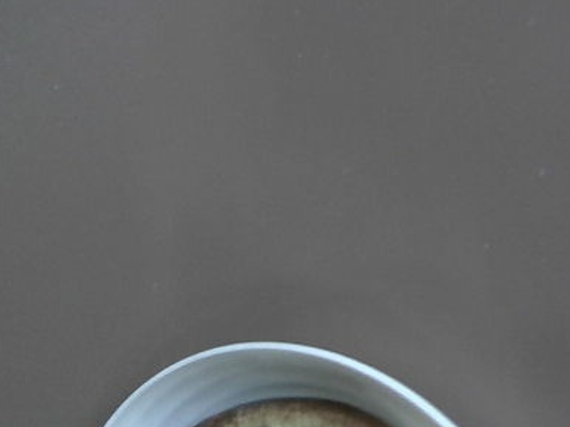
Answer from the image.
Operator: How far does the camera sit from point (228,370)? [cm] Just the number.
Robot: 25.9
Operator: Please tell me whether point (110,56) or point (412,97) is farther from the camera.
Robot: point (110,56)
Operator: In terms of depth, which comes first from the camera: point (160,217) or point (381,69)?
Robot: point (381,69)
